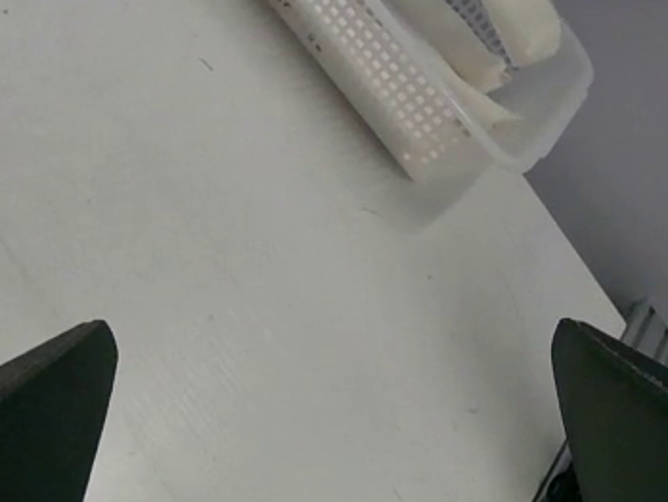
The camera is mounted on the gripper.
> is the camera less than 1000 millimeters away from the point at [211, 478]
Write 1 for yes and 0 for no.
1
> Of the point at [443, 123] and the point at [23, 345], is the latter farther from the camera? Write 1 for yes and 0 for no.
0
> Distance of the point at [98, 73] from the lens in mm?
It's 487 millimeters away.
